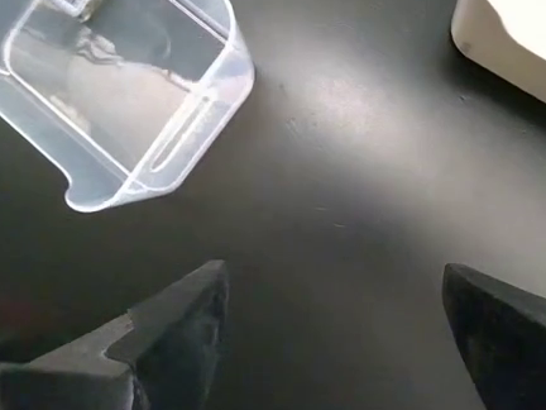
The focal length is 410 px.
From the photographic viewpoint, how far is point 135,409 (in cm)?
6.4

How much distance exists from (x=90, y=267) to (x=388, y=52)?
264mm

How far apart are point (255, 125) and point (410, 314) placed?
16.7cm

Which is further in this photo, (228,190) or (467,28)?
(228,190)

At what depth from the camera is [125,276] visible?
12.06 inches

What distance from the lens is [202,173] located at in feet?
0.968

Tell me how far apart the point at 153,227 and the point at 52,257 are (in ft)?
0.280

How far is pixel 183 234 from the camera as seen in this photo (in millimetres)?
298

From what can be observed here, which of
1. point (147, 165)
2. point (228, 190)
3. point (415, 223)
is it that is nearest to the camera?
point (147, 165)

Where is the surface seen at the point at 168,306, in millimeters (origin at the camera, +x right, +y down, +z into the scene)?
(-20, 19, 79)

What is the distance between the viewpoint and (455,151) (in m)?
0.262

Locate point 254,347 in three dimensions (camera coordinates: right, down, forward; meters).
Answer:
(-0.013, 0.101, 0.288)

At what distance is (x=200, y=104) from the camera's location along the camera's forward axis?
0.232 meters

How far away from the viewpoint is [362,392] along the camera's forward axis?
27.4 cm

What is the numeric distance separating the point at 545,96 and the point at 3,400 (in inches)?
11.53

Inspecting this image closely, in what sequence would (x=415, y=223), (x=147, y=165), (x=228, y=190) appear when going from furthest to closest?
(x=228, y=190) > (x=415, y=223) > (x=147, y=165)

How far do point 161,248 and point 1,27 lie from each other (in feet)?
0.665

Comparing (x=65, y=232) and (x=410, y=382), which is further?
(x=65, y=232)

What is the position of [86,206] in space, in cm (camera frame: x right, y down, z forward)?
(-9.8, 0.1, 21.9)

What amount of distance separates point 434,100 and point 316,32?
3.64 inches

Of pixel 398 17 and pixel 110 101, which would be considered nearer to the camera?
pixel 398 17

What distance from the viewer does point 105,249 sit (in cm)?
30.9

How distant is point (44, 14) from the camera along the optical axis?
12.43 inches
